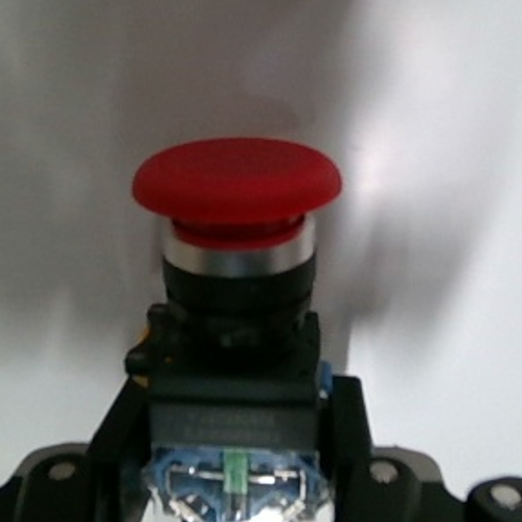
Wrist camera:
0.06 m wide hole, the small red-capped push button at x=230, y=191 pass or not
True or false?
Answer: true
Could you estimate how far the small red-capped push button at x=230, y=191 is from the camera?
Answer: 11.9 cm
